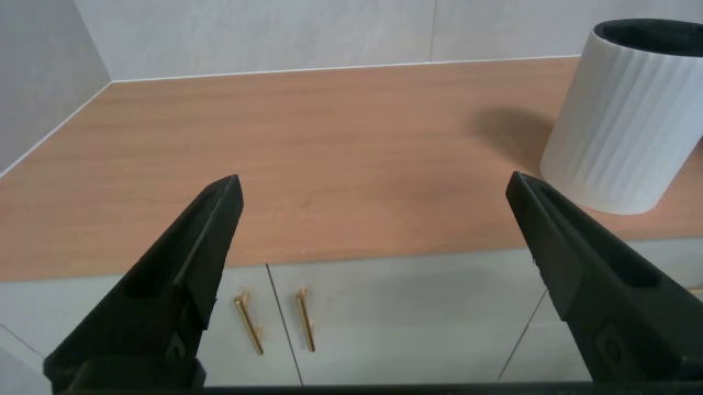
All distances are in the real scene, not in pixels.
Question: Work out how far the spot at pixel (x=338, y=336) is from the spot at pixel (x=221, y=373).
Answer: Straight line: 9.2 in.

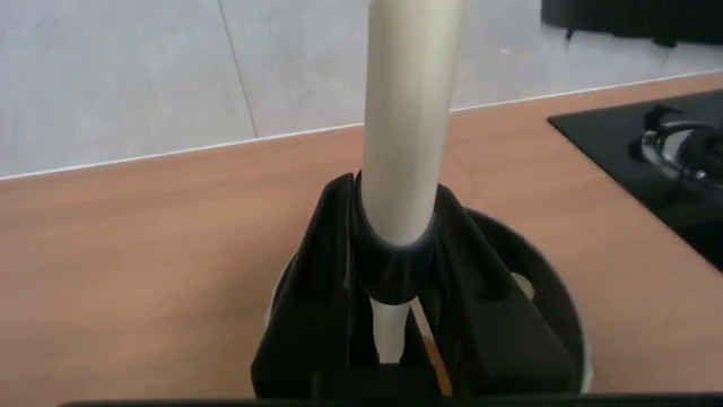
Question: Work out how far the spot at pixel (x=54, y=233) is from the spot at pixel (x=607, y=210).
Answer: Straight line: 29.8 in.

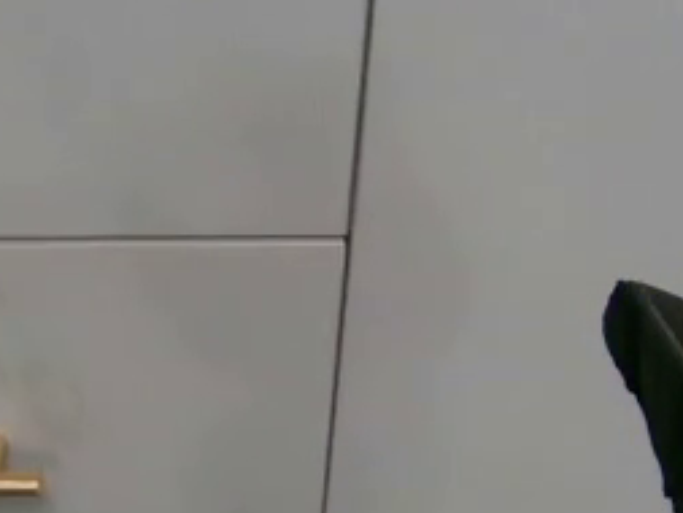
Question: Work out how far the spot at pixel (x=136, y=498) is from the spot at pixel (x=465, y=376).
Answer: Straight line: 6.6 in.

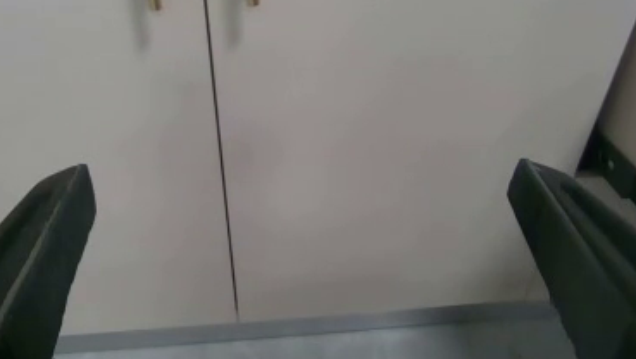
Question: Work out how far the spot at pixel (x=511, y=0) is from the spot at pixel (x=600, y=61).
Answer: Straight line: 5.2 in.

